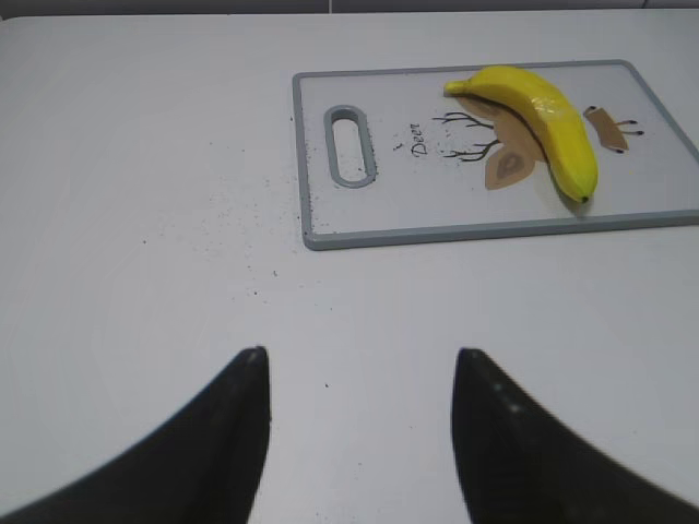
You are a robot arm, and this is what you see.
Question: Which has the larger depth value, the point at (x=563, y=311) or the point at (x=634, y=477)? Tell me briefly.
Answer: The point at (x=563, y=311) is farther.

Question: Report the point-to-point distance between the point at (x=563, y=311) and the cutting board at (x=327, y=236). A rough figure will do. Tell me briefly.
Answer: Somewhere around 182 mm.

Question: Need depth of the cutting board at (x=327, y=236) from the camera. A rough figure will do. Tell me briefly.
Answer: I'd estimate 422 mm.

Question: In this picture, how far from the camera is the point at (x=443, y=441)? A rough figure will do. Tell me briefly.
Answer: Maybe 327 mm.

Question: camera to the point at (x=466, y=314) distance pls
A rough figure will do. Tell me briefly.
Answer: Roughly 381 mm from the viewpoint.

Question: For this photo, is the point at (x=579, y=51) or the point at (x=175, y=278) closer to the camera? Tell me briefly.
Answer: Closer: the point at (x=175, y=278)

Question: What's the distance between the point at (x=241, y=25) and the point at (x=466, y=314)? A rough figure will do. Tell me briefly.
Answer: 440 mm

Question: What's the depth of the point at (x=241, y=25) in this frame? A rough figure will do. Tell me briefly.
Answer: Looks like 622 mm.

